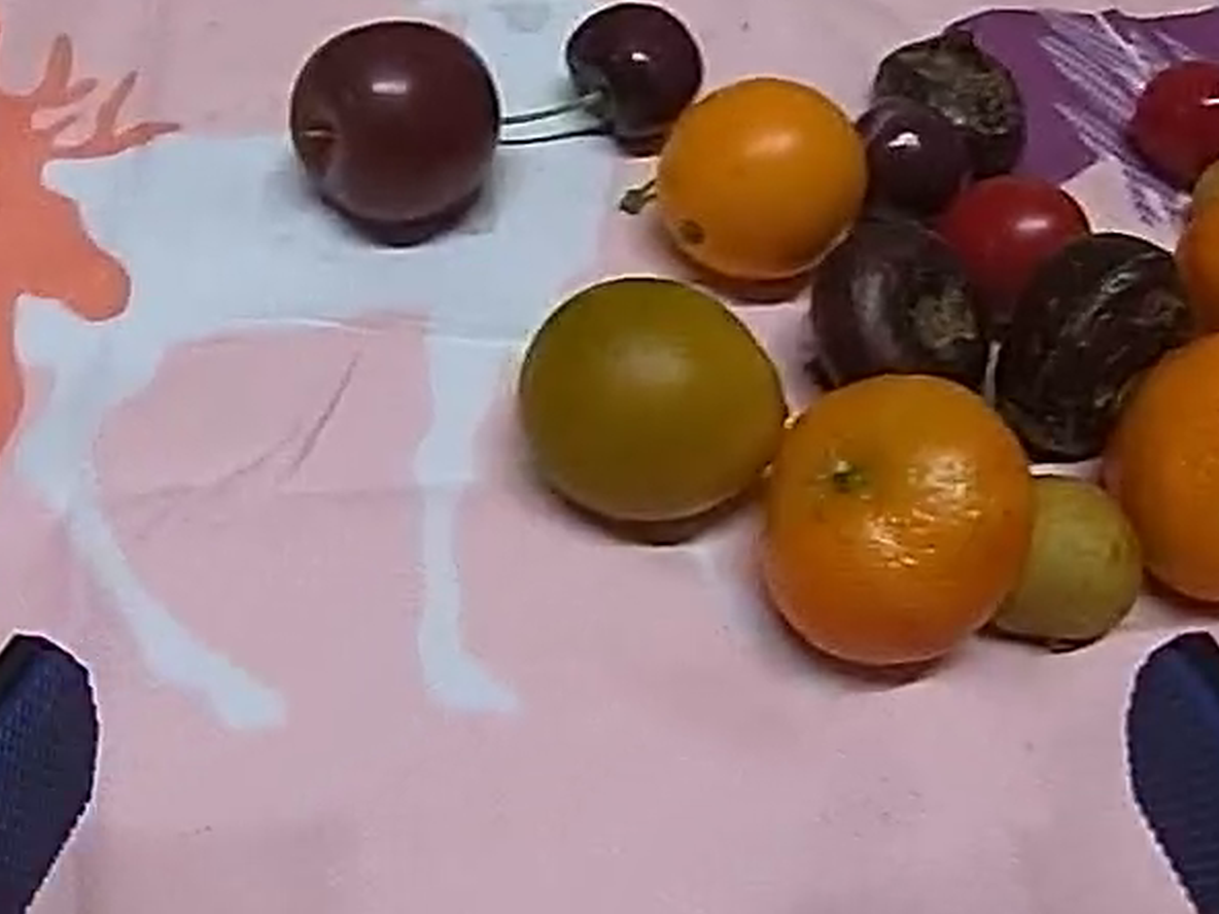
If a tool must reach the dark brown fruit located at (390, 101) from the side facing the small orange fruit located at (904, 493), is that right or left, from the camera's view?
Right.
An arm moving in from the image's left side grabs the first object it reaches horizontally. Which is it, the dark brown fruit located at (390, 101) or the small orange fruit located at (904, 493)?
The dark brown fruit.
